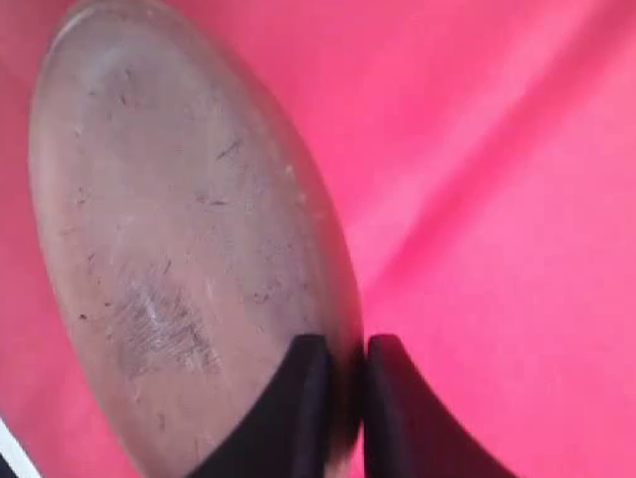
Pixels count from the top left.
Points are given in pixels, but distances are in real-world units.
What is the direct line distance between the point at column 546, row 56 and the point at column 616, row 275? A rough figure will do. About 0.07 metres
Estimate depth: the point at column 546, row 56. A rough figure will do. About 0.18 metres
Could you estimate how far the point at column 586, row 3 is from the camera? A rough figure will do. About 0.18 metres
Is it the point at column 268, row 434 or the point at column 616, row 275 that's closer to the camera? The point at column 268, row 434
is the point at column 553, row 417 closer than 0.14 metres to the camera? No
